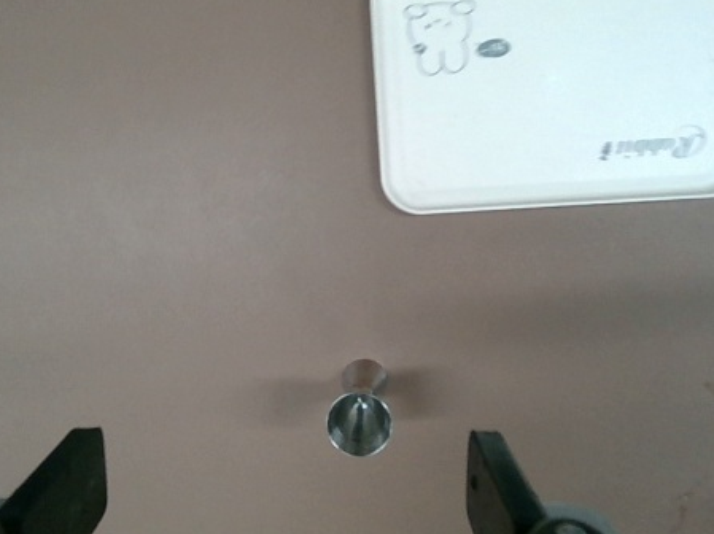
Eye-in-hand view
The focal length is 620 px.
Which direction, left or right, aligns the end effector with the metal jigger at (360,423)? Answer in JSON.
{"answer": "right"}

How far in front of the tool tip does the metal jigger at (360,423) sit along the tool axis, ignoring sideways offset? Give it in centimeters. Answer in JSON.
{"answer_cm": 28.3}

